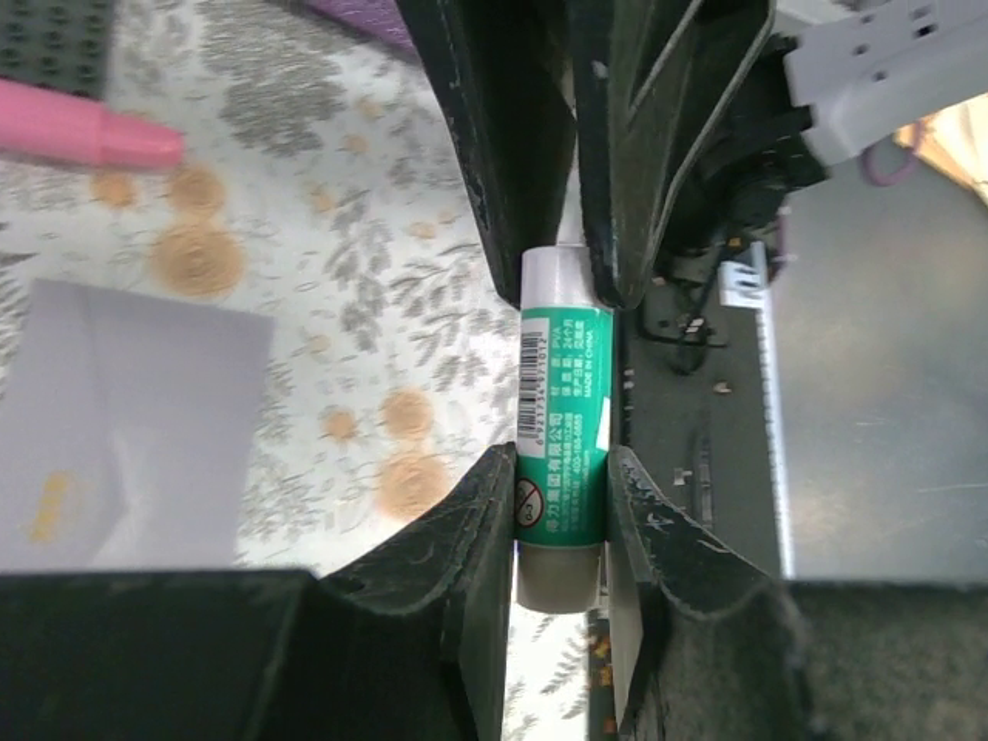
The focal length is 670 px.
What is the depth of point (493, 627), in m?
0.101
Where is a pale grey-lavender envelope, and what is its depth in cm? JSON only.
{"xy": [115, 471], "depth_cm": 32.1}
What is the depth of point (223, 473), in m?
0.340
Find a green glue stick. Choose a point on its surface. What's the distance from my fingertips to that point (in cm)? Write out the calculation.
Where the fingertips would meet: pixel (560, 461), depth ≈ 14.9 cm
Green glue stick: pixel (564, 392), depth ≈ 13.3 cm
Ahead = object depth - fingertip depth = 13.3 - 14.9 = -1.6 cm
Right of the fingertips ≈ 0.1 cm
Down from the fingertips ≈ -1.6 cm
Total distance = √(ahead² + right² + down²) = √((-1.6)² + 0.1² + (-1.6)²) = 2.3 cm
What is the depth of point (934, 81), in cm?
33.2
